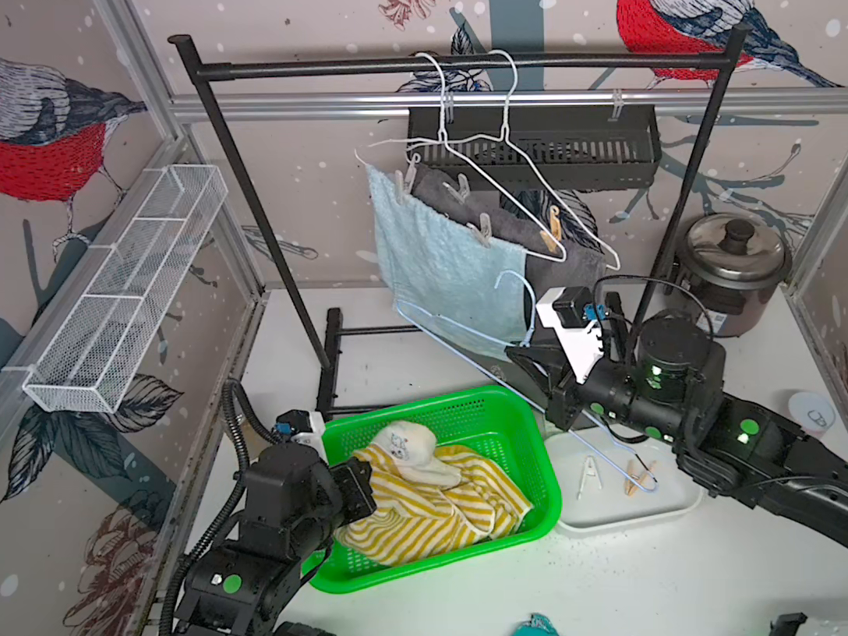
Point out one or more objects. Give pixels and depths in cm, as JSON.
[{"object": "white wire mesh shelf", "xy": [111, 324], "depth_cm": 75.5}, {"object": "pink cup", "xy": [815, 413], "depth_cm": 95.7}, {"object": "beige clothespin grey towel", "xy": [461, 195], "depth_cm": 81.8}, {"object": "orange clothespin on grey towel", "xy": [553, 218], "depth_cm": 74.4}]
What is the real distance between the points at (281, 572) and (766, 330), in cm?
98.2
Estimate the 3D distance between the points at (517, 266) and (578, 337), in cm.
25.6
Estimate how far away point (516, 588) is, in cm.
84.0
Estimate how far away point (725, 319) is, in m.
1.051
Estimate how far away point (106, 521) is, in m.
0.824
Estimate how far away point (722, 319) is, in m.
1.060
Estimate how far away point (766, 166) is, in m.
1.071
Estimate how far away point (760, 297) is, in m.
1.071
